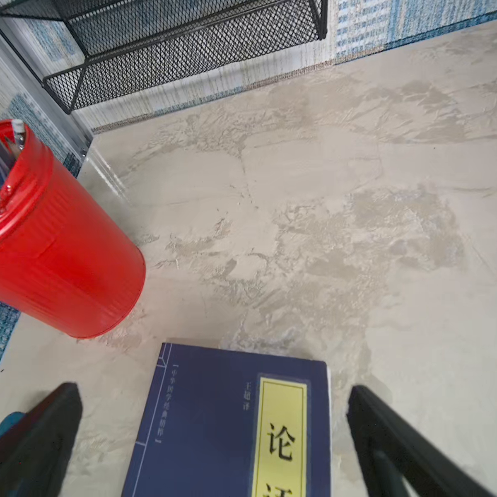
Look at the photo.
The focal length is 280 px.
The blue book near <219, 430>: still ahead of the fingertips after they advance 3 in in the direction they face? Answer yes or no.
No.
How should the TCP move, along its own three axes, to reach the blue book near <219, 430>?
Right by 0.1 in, down by 3.6 in and forward by 1.7 in.
